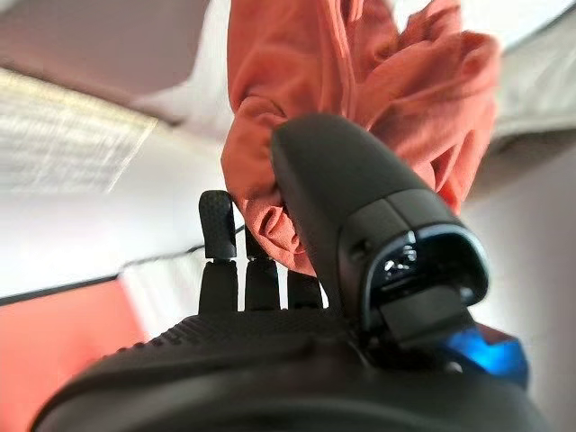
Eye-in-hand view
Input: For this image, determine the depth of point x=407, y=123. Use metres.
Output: Depth: 0.115 m.
